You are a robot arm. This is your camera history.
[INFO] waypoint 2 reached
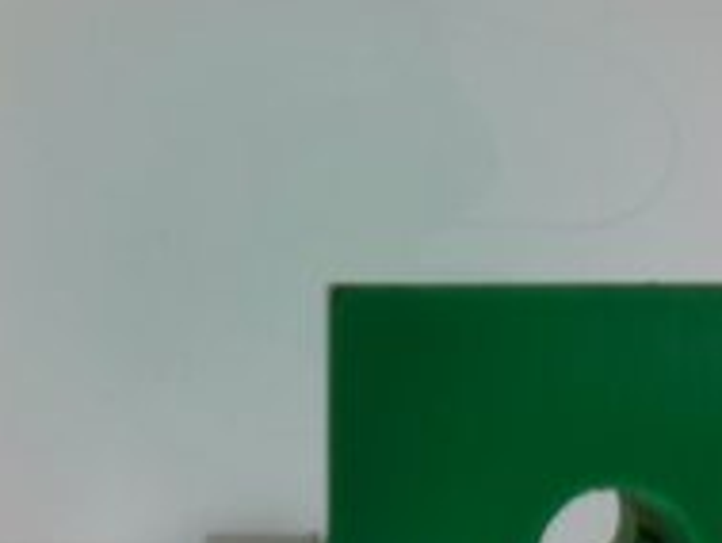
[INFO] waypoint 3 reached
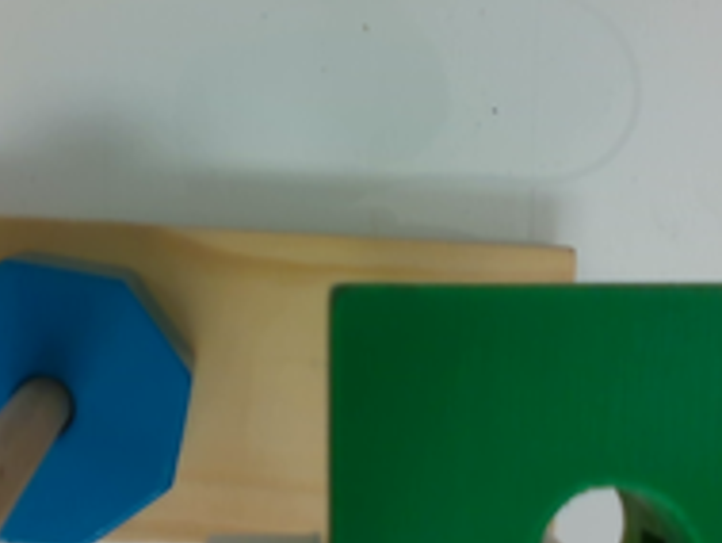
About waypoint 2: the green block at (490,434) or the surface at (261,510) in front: green block at (490,434)
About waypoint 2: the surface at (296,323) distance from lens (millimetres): 364
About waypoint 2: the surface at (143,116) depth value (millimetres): 359
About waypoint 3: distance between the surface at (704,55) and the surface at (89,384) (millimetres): 194
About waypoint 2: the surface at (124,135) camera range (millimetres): 359
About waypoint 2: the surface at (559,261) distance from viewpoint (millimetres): 368
